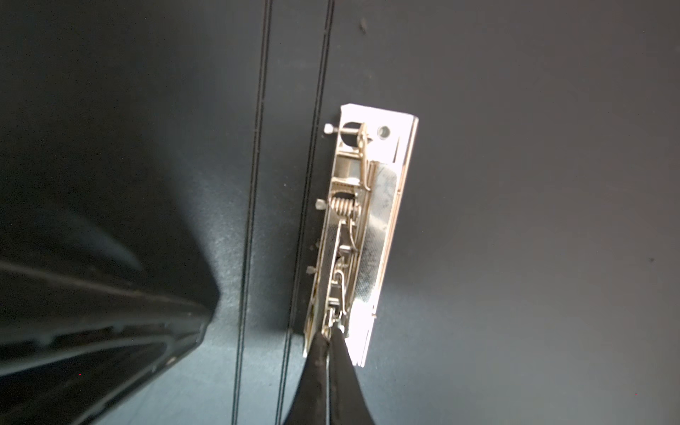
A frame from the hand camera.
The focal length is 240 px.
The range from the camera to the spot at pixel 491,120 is 8.8 centimetres.
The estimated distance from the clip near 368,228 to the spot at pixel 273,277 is 4.1 centimetres.
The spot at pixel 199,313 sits 8.7 centimetres from the camera.
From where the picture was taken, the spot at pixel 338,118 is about 8.4 centimetres away.
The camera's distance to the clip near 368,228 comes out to 8.8 centimetres.
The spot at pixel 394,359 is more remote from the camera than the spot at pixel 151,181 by 2.5 centimetres.
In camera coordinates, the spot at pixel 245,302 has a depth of 9.6 centimetres.
